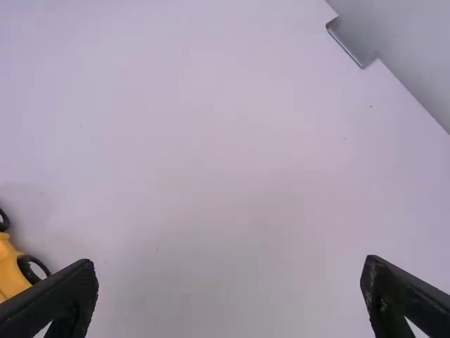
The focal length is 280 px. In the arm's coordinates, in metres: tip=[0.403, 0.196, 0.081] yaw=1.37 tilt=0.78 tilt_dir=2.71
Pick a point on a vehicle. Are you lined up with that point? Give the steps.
Vehicle: at (12, 271)
Going straight down, the gripper lands at: (192, 266)
Error right in the picture: about -0.106 m
Error up in the picture: about -0.002 m
Picture right, in the arm's axes = (cos(yaw), sin(yaw)) = (cos(1.37), sin(1.37)) = (0.199, 0.980)
Picture up, in the arm's axes = (-sin(yaw), cos(yaw)) = (-0.980, 0.199)
Move = error right * picture right + error up * picture up = -0.106 * (0.199, 0.980) + (-0.002) * (-0.980, 0.199) = (-0.019, -0.104) m
Target = tip + move = (0.403, 0.196) + (-0.019, -0.104) = (0.384, 0.092) m
Length of the move = sqrt((-0.019)^2 + (-0.104)^2) = 0.106 m
Lined up (within 0.02 m)? 0.106 >= 0.02, so no
